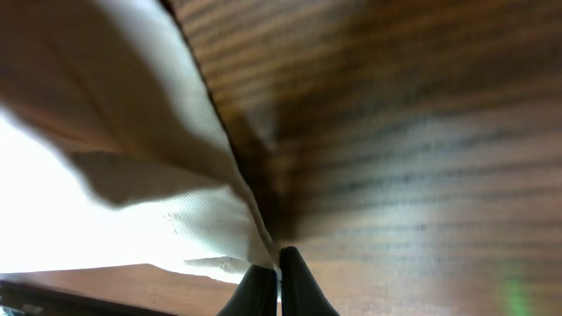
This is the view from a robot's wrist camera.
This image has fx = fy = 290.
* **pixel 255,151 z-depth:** 7.1 cm
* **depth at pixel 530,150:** 5.2 cm
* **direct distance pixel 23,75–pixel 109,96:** 2.2 cm
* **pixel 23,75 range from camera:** 6.7 cm
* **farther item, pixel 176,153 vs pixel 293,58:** Pixel 176,153
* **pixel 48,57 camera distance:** 6.2 cm
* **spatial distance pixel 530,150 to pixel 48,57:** 10.0 cm
